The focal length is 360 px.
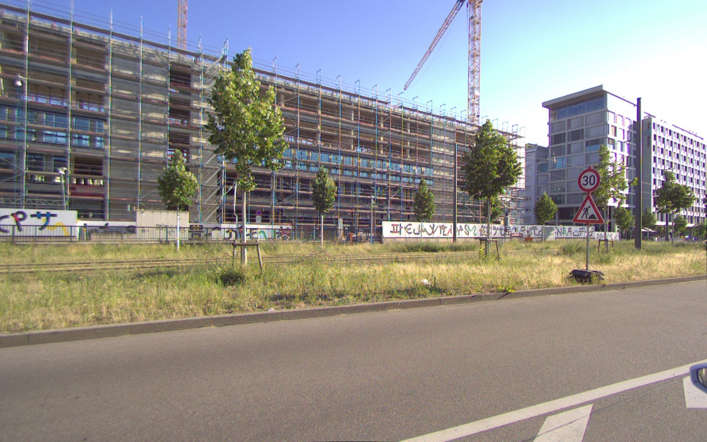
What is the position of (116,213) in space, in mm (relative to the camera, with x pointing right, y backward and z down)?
(-24787, -37574, -1026)

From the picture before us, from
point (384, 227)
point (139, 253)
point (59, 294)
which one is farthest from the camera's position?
point (384, 227)

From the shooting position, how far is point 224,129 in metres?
8.73

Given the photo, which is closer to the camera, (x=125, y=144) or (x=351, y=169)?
(x=125, y=144)

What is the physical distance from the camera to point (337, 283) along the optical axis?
8139 mm

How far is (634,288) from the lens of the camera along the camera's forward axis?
8.79m

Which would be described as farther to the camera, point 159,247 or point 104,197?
point 104,197

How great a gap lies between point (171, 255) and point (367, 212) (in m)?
38.2

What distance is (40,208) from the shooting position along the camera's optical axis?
1137 inches

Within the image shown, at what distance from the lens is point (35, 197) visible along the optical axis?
32.6 metres

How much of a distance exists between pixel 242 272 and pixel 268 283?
40.8 inches

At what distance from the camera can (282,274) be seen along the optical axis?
31.0ft

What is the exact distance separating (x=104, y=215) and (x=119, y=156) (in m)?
6.01

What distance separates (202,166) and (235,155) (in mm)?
36408

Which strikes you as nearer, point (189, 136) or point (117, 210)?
point (117, 210)

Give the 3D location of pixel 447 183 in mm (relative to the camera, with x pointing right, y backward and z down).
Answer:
(16095, -64001, -6859)

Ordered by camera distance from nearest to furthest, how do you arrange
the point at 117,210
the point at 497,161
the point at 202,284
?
the point at 202,284 < the point at 497,161 < the point at 117,210

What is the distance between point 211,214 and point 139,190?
25.1 feet

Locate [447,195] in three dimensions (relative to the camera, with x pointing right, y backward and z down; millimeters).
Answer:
(16096, -64027, -4857)

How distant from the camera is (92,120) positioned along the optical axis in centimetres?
3633

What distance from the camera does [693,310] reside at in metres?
6.63

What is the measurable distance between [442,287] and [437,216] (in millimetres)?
56414

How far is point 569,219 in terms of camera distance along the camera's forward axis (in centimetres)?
969
